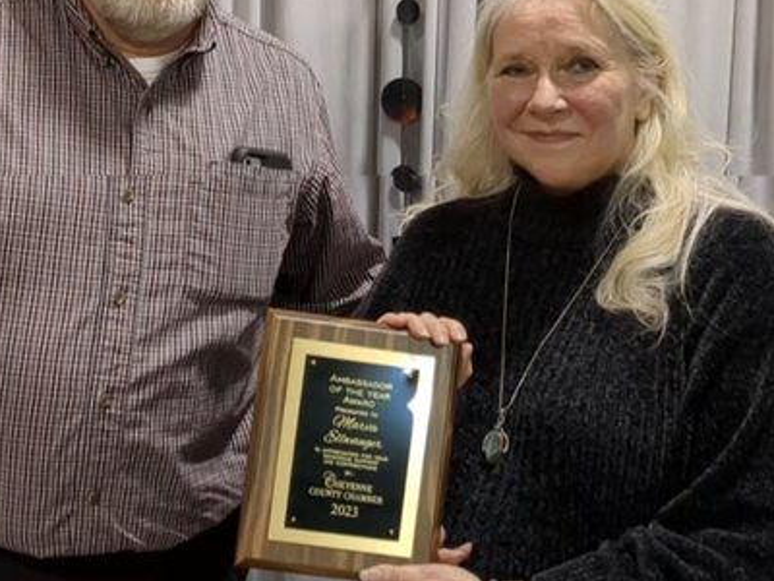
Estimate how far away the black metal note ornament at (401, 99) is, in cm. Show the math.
Opposite edges: (401, 77), (401, 123)
Actual size ≈ 7.0 cm
Size in the image = 123 - 77 = 46 px
Focal length ≈ 1040 px
Depth = focal length * actual size / size in the image = 1040 * 7.0 / 46 = 158.3 cm
